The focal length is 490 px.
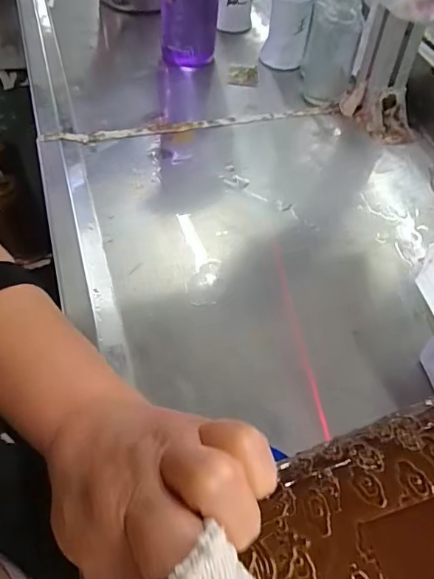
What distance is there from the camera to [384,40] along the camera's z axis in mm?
553

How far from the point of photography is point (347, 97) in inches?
24.05

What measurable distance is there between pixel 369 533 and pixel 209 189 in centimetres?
48.5

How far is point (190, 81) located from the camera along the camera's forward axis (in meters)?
0.64

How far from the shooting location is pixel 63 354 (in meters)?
0.25

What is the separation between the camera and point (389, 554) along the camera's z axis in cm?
18.2

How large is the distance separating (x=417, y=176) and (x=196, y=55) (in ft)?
1.04

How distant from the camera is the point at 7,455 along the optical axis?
0.43 m

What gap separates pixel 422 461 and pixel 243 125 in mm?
482

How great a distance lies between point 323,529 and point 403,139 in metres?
0.50

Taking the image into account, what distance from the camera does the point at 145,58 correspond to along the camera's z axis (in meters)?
0.67

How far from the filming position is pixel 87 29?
70.3 cm

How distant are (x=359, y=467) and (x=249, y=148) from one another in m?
0.50

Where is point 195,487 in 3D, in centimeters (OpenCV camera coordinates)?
(-0.7, 6.5, 15.6)

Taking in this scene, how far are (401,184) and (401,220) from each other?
42mm

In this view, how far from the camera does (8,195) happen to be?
0.85 meters

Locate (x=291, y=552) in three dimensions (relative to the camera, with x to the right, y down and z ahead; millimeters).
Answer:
(28, 100, 180)

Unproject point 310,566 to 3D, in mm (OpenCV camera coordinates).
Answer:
(35, 104, 177)
